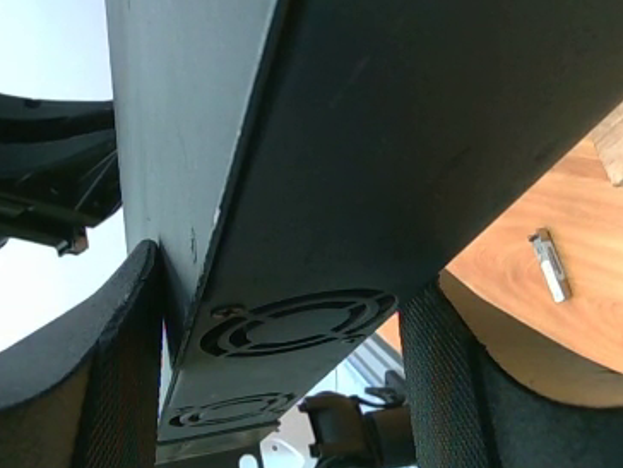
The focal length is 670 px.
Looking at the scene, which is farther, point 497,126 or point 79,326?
point 79,326

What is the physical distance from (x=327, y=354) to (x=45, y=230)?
27.7 centimetres

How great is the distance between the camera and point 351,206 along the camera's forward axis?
8.1cm

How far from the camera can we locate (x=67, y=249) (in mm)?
388

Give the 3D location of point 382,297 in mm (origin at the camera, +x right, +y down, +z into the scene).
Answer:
(12, 11, 116)

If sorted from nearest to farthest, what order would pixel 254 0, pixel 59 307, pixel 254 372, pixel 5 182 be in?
pixel 254 0
pixel 254 372
pixel 5 182
pixel 59 307

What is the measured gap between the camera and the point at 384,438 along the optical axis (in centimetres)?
72.8

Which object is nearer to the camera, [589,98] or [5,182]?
[589,98]

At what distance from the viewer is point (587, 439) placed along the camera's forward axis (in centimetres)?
5.0

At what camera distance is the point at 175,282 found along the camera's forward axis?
0.114m

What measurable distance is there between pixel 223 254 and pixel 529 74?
0.044m

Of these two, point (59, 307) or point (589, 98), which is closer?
point (589, 98)

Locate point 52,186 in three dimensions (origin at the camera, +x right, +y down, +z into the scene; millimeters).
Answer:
(-142, -26, 358)

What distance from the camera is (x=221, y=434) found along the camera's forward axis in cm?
21.6

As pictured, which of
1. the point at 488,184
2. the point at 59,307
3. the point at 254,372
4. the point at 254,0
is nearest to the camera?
the point at 254,0

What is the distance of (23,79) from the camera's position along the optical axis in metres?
0.840

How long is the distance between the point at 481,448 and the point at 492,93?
0.040 meters

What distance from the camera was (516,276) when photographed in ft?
1.867

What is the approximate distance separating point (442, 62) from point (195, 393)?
0.106 meters

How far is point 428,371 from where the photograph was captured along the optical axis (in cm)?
10.6

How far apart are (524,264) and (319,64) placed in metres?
0.530

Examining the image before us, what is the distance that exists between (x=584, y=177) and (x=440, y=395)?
0.417m

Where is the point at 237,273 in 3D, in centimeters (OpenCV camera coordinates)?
(-1.0, 0.5, 9.2)
